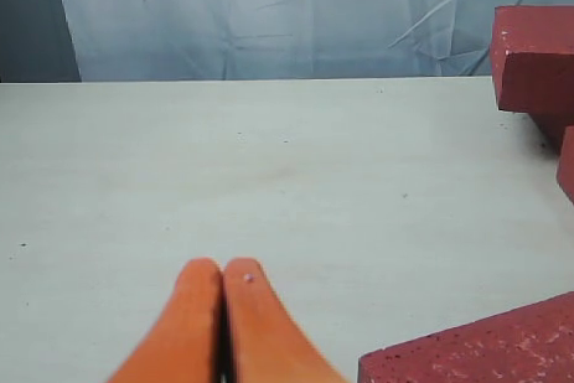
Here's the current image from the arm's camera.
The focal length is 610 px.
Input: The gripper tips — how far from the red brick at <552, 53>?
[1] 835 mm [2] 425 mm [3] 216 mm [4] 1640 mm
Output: [2] 425 mm
